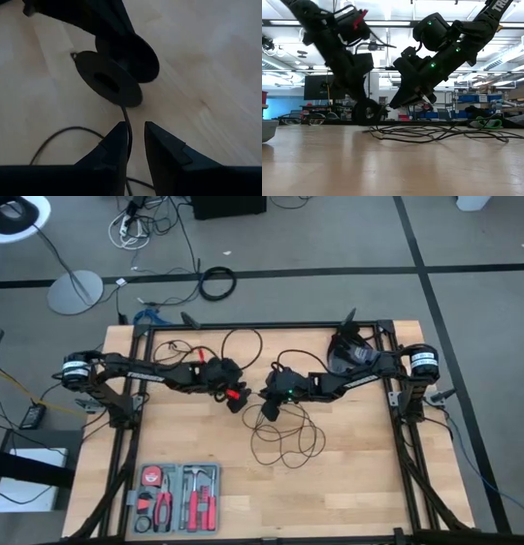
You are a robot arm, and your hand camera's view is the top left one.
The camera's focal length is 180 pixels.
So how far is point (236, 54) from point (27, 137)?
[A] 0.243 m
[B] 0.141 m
A
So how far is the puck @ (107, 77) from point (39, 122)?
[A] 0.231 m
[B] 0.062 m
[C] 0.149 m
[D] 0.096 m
D
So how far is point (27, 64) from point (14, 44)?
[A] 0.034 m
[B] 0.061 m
B
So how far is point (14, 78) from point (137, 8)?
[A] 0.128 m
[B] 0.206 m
B
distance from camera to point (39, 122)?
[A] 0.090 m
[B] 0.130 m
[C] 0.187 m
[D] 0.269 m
C
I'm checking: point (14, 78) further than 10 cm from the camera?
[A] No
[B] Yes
B
